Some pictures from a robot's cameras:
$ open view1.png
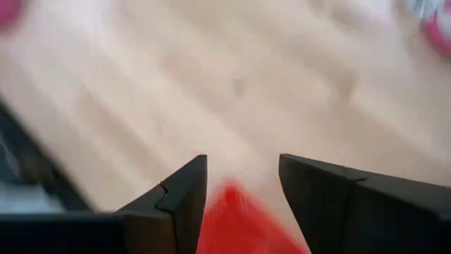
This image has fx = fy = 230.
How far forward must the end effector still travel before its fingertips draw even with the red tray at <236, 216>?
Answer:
12.6 cm
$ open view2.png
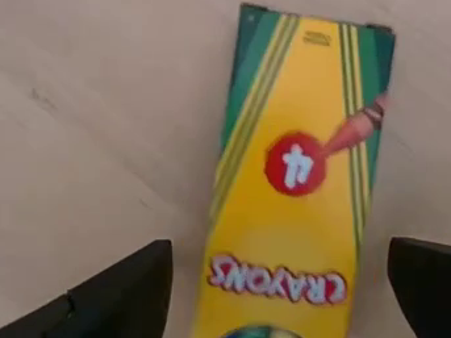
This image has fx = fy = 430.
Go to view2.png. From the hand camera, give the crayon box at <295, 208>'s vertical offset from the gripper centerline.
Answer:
up 1.6 cm
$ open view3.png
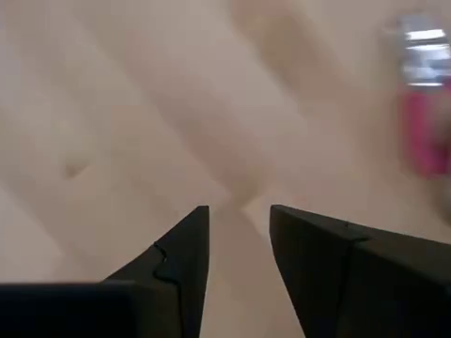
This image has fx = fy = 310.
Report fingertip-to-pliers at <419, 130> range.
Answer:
24.6 cm
